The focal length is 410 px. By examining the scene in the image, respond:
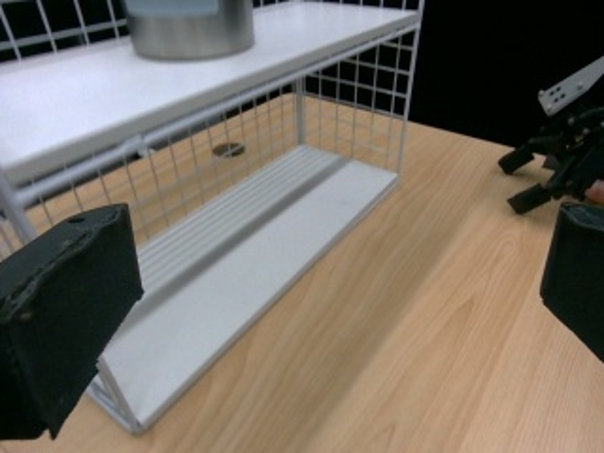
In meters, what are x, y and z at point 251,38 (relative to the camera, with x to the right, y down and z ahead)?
(-0.036, -0.134, 0.293)

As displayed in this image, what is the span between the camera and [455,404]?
291 mm

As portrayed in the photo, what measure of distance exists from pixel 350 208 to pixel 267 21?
0.684ft

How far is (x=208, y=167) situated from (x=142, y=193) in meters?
0.097

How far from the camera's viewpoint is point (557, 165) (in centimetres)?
47.9

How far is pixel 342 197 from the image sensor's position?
0.483 meters

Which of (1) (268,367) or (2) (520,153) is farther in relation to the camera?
(2) (520,153)

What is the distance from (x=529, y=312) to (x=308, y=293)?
0.197 metres

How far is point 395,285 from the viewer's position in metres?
0.384

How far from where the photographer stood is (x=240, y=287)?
1.227 ft

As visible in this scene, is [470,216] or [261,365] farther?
[470,216]

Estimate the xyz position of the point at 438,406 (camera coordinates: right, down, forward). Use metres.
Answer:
(0.098, 0.129, 0.290)

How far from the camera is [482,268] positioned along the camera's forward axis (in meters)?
0.400

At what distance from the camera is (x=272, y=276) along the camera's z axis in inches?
15.12

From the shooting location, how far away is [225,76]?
9.51 inches

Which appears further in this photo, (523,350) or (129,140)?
(523,350)

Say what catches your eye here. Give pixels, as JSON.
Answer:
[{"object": "wire rack", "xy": [223, 189]}]

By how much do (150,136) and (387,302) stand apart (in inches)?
9.79
